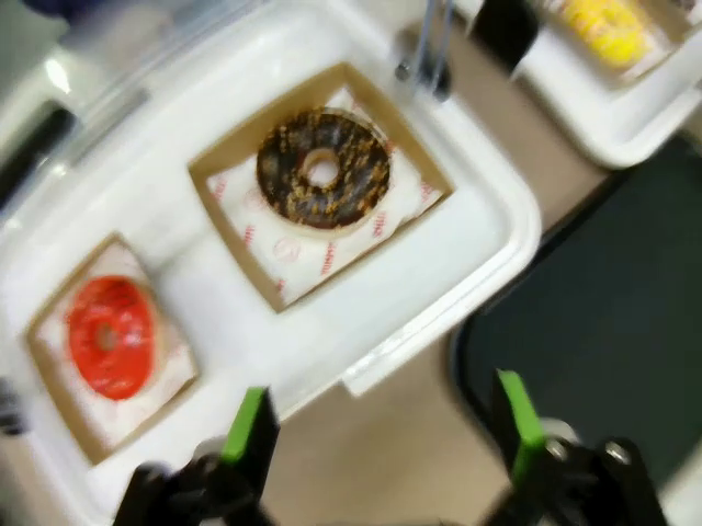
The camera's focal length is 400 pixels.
Prompt: How far from the camera would you say the chocolate-brown donut at (x=323, y=168) is?
a) 41 cm
b) 65 cm
c) 26 cm
Response: c)

Prompt: How much is the distance from the chocolate-brown donut at (x=323, y=168) to the red-glazed donut at (x=110, y=336)?
a) 42 cm
b) 19 cm
Response: b)

Prompt: What distance separates the red-glazed donut at (x=110, y=336) from the camera?
a) 25 cm
b) 13 cm
Response: a)

Prompt: Where along the depth axis is point (x=588, y=263), counting from the camera?
a) 40 cm
b) 27 cm
c) 60 cm
Response: b)

Prompt: Need depth of point (x=221, y=54) from the camera.
a) 30 cm
b) 53 cm
Response: a)

